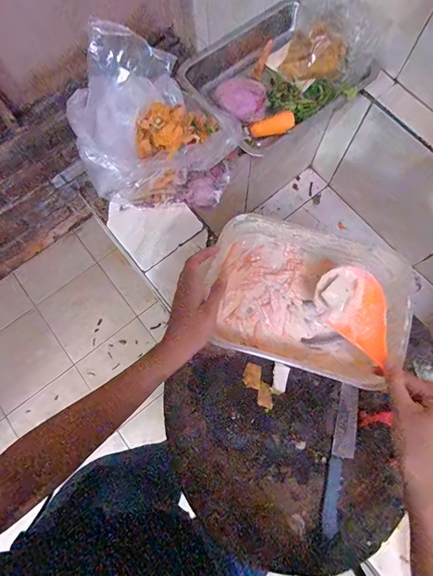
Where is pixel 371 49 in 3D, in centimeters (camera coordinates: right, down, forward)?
(27.2, -42.1, 58.8)

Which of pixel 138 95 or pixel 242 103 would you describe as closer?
pixel 138 95

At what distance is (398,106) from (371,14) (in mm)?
155

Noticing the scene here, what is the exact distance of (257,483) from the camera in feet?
1.35

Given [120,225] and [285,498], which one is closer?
[285,498]

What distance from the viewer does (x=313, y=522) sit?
1.298ft

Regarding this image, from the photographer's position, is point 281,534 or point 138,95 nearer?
point 281,534

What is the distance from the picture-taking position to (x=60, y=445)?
0.34 metres

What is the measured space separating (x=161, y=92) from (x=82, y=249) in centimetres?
90.5

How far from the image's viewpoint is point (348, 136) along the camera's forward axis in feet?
2.42

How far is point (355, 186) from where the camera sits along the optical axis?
78.6 cm

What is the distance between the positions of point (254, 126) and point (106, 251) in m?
0.89

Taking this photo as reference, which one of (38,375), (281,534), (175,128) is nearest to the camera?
(281,534)

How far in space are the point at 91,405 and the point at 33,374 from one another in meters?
1.08

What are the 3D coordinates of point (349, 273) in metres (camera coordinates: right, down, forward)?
(0.153, -0.017, 0.382)

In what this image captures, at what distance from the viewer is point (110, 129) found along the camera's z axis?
1.746 ft

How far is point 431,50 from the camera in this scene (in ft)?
1.81

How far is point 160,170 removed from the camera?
0.52 m

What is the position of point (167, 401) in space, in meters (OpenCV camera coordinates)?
(-0.064, 0.148, 0.436)

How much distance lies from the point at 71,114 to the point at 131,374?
0.40 meters

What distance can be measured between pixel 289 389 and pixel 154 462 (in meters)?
0.20

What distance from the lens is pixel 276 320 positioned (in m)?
0.45

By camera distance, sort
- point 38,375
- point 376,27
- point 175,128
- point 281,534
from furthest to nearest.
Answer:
point 38,375
point 376,27
point 175,128
point 281,534
